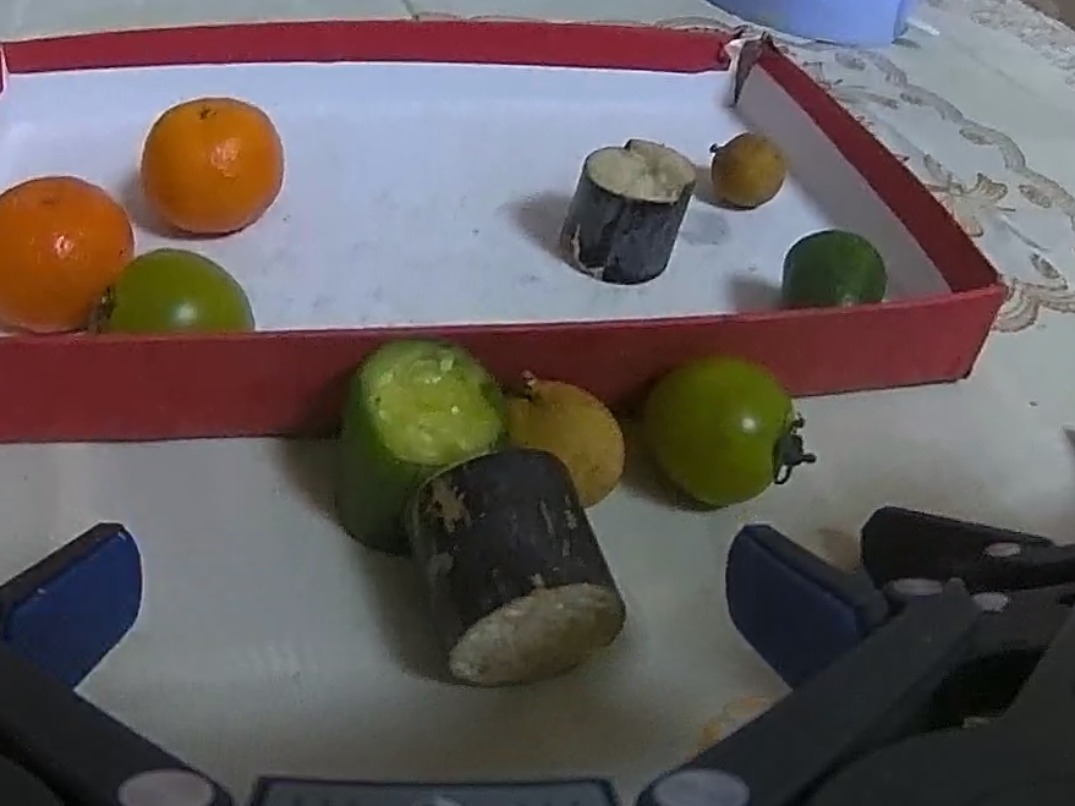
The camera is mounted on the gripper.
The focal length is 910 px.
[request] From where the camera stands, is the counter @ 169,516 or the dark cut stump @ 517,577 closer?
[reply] The dark cut stump
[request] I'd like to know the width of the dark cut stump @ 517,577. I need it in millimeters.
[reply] Approximately 31 mm
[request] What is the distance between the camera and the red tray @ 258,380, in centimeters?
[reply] Approximately 19.4 cm
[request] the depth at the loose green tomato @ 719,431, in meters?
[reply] Approximately 0.190 m
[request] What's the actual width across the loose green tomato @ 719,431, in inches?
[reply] Approximately 1.4 in
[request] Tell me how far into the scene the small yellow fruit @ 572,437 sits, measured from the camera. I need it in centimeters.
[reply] Approximately 18.9 cm
